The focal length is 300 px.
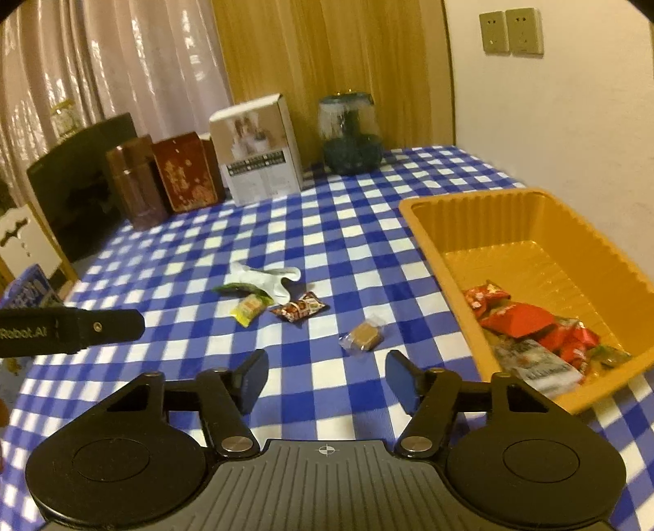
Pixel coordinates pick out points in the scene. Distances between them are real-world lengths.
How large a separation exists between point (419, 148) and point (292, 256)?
0.485m

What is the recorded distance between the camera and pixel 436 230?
335 millimetres

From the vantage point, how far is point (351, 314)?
0.987ft

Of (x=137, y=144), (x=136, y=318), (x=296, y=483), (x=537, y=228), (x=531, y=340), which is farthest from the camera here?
(x=137, y=144)

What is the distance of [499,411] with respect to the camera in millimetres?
63

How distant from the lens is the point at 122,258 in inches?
19.46

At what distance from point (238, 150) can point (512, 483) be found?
22.47 inches

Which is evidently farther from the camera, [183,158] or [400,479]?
[183,158]

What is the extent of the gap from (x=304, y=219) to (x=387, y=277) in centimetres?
19.7

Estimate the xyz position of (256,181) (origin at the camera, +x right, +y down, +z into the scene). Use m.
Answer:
(-0.129, -0.189, 0.543)

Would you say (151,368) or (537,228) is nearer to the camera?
(151,368)

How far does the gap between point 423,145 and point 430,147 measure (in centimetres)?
1.8

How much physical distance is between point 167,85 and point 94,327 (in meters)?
1.547

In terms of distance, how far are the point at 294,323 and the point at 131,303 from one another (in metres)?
0.260

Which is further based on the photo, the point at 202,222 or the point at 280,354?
the point at 202,222

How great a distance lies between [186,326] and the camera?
32.6 cm

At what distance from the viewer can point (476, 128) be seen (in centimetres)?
56.3

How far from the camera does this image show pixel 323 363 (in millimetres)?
260

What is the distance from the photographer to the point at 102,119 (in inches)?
43.32

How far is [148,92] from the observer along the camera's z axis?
1.112 m

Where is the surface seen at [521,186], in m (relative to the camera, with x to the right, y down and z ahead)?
(0.355, -0.174, 0.452)

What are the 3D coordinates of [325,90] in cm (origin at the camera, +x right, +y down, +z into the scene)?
(0.1, -41.7, 56.9)

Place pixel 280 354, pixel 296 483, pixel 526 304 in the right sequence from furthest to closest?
pixel 280 354, pixel 526 304, pixel 296 483
